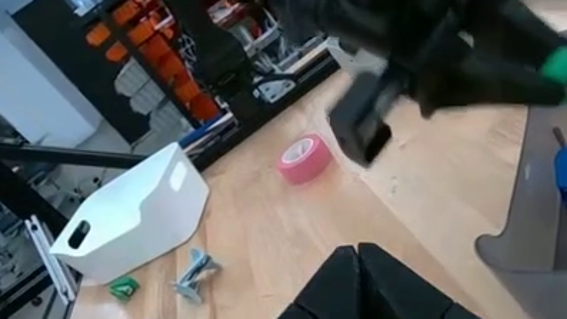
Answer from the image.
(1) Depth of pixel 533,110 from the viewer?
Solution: About 295 mm
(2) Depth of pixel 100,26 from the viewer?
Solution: About 2705 mm
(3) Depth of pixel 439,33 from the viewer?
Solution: About 252 mm
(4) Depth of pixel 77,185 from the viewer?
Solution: About 3681 mm
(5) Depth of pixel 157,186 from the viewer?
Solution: About 584 mm
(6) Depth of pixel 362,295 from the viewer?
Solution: About 83 mm
